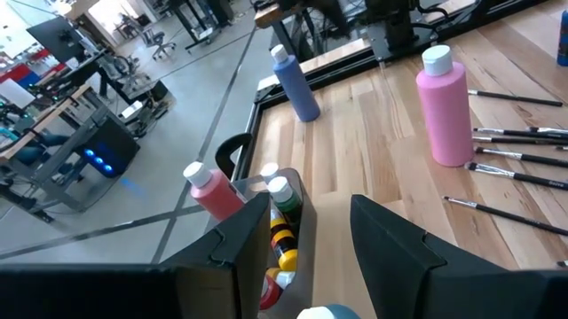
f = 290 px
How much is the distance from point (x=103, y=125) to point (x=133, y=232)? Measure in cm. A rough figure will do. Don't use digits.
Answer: One hundred fifty-four centimetres
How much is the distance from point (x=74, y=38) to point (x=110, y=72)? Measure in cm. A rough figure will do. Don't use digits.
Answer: Seventy centimetres
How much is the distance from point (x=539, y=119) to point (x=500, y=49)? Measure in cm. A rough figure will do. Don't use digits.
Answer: Twenty centimetres
